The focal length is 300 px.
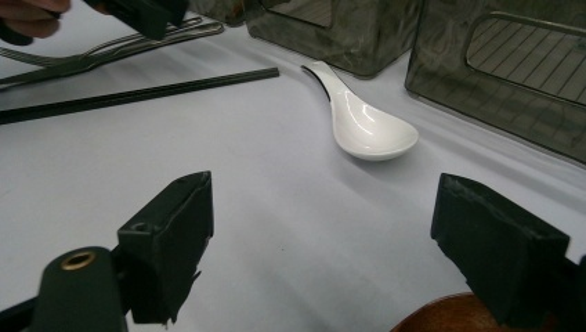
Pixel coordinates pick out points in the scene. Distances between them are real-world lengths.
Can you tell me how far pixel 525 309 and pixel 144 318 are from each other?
82 mm

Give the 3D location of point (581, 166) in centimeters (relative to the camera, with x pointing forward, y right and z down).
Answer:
(15.6, 15.0, 0.0)

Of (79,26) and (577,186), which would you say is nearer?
(577,186)

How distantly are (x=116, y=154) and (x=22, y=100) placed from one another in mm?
146

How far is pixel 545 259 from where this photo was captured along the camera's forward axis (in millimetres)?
61

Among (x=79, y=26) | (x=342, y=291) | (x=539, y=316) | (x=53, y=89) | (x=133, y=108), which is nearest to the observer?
(x=539, y=316)

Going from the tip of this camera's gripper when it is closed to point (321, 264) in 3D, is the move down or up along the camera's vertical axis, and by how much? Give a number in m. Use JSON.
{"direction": "down", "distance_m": 0.038}

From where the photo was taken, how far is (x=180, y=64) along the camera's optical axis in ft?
0.923

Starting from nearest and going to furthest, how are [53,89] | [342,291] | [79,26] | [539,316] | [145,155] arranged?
[539,316] < [342,291] < [145,155] < [53,89] < [79,26]

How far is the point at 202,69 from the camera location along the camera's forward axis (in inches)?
10.57

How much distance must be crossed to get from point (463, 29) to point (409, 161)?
0.075 meters

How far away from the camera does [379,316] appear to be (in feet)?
0.390

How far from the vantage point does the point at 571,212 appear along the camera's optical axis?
0.139 meters

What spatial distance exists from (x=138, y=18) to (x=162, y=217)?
19.4 cm

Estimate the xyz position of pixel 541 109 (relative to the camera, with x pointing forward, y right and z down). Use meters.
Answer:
(0.155, 0.129, -0.029)

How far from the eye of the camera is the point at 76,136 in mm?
224

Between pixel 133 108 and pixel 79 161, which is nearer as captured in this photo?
pixel 79 161

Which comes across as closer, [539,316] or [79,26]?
[539,316]

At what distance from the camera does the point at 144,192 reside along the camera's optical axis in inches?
7.00

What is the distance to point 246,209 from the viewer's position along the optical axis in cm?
16.1

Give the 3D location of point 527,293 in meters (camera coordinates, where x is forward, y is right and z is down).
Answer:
(0.064, 0.050, 0.027)

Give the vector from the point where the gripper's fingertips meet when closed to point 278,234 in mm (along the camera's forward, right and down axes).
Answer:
(37, -16, 27)

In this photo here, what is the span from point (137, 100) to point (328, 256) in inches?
8.03

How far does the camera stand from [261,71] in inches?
9.81

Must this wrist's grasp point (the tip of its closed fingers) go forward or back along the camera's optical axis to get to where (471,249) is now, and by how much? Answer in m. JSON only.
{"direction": "back", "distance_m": 0.035}

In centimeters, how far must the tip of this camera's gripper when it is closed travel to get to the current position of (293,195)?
5.3

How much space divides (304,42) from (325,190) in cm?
14.5
